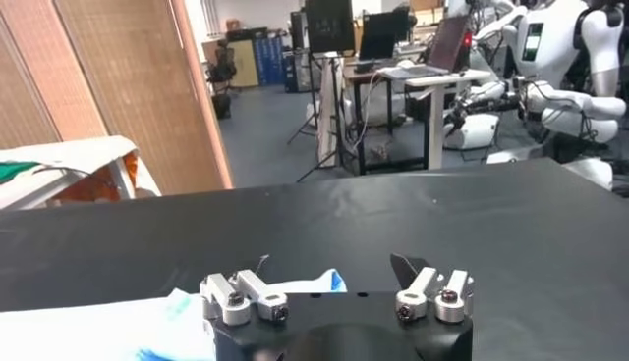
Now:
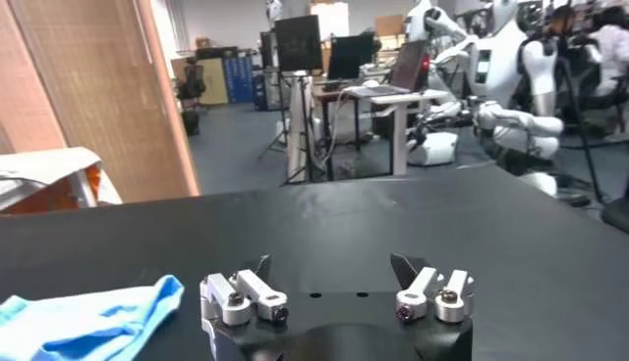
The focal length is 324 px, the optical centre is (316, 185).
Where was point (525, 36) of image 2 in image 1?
[585, 6]
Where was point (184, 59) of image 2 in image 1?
[215, 42]
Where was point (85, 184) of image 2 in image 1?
[123, 172]
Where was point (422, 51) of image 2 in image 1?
[463, 28]
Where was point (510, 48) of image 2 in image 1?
[566, 20]
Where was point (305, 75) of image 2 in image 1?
[336, 56]
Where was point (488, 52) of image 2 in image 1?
[540, 25]
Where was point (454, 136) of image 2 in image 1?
[495, 118]
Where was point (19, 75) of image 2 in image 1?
[62, 65]
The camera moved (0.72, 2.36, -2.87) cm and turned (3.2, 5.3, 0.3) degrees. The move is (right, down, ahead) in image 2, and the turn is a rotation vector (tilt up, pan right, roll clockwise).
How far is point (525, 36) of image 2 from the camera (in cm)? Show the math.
In image 1: (585, 6)
Lens distortion: small
Corrected for the turn = (585, 6) rotated by (-3.2, -5.3, -0.3) degrees = (531, 39)
Parallax in x = 531 - 525 = 6 px, too small to triangulate
Depth by eye ~ 150.8 cm
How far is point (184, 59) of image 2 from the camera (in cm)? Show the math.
In image 1: (215, 42)
Lens distortion: small
Corrected for the turn = (215, 42) rotated by (-3.2, -5.3, -0.3) degrees = (183, 59)
Parallax in x = 183 - 184 = -1 px, too small to triangulate
Depth by eye ~ 575.8 cm
